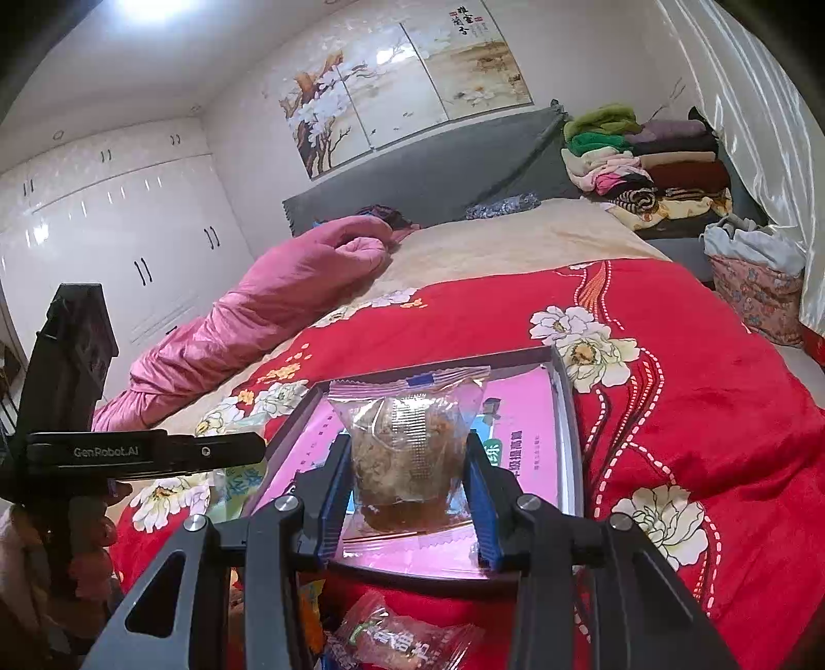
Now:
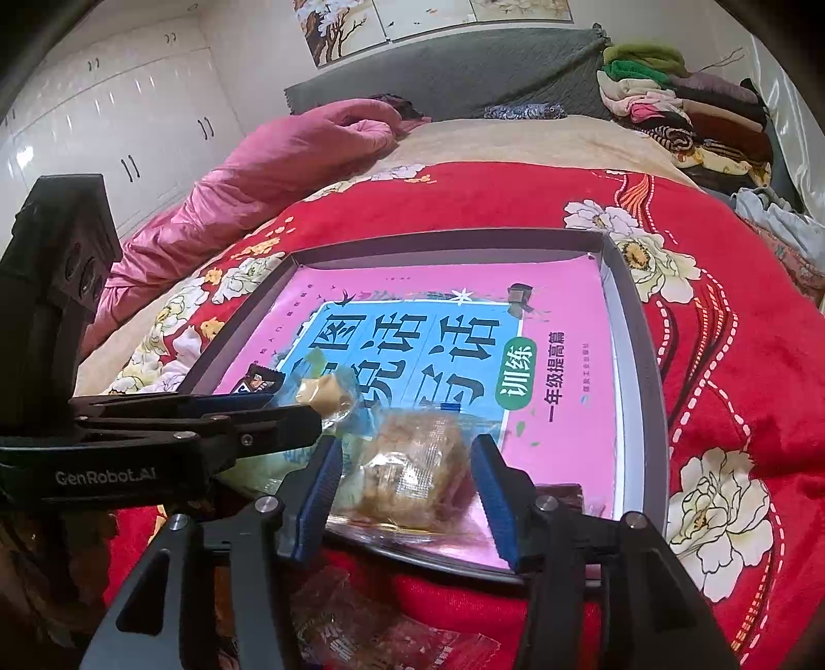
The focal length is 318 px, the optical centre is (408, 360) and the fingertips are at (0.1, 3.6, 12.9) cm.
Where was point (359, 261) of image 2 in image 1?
[370, 387]
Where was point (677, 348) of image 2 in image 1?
[606, 424]
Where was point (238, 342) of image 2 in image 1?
[282, 455]
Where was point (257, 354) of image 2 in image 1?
[298, 465]
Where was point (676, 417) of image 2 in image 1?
[601, 474]
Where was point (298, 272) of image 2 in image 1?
[323, 399]
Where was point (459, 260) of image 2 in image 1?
[447, 381]
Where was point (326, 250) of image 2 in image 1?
[343, 381]
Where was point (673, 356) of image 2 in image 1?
[603, 431]
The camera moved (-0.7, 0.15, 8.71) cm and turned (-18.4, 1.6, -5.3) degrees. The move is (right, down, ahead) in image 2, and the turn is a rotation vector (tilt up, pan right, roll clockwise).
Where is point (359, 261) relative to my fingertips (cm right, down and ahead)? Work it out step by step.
Same point in image 1: (370, 387)
Lens distortion: too large to triangulate
Depth ≈ 29.1 cm
Right of the camera ≈ -4.8 cm
Down from the camera ≈ -9.5 cm
From the fingertips = (right, down, depth) − fingertips = (-4.8, -9.5, 29.1) − (0.1, 3.6, 12.9) = (-4.9, -13.1, 16.2) cm
Would the fingertips close on that exact spot? no
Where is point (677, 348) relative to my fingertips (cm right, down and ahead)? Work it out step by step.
Same point in image 1: (606, 424)
Lens distortion: too large to triangulate
Depth ≈ 13.3 cm
Right of the camera ≈ 15.4 cm
Down from the camera ≈ -0.7 cm
From the fingertips = (right, down, depth) − fingertips = (15.4, -0.7, 13.3) − (0.1, 3.6, 12.9) = (15.3, -4.3, 0.4) cm
Would the fingertips close on that exact spot? no
